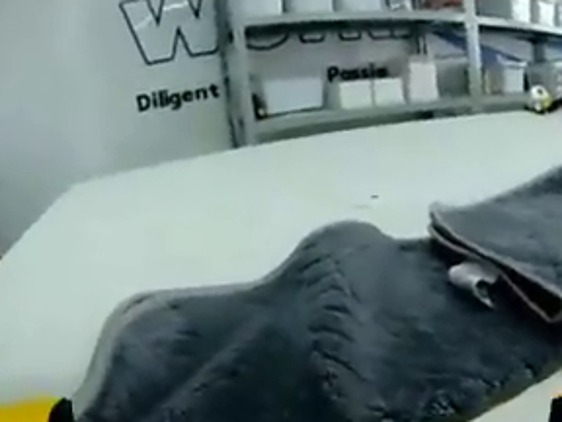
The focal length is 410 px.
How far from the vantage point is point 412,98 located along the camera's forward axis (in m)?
2.588

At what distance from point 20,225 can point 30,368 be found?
2.510 meters

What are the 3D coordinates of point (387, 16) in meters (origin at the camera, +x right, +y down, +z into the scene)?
(0.608, -1.149, 2.189)

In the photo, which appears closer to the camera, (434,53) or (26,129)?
(26,129)

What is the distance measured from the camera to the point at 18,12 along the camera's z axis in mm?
1966

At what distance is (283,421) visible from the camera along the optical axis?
0.152 metres

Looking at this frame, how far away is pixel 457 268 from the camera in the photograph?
24.2 centimetres

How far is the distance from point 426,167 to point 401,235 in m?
0.280

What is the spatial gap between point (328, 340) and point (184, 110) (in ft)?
8.392

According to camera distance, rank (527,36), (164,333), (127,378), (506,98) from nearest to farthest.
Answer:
(127,378), (164,333), (506,98), (527,36)

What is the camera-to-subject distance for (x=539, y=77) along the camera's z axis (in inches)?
106.54

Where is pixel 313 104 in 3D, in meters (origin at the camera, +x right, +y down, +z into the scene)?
(0.193, -0.656, 2.489)

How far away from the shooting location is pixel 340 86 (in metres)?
2.436

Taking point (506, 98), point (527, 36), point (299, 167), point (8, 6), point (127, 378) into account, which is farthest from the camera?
point (527, 36)

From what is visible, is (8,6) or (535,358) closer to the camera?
(535,358)

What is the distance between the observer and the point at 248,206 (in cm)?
52.7

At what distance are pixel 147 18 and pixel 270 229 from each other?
244.0 centimetres

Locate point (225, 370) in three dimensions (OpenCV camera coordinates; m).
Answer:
(-0.025, 0.070, 0.174)

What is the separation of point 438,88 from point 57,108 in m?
2.529

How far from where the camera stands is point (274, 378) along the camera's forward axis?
0.555ft

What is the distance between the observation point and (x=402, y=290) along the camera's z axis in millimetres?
232

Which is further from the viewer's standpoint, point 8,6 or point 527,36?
point 527,36

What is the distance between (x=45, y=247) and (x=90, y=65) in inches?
87.08
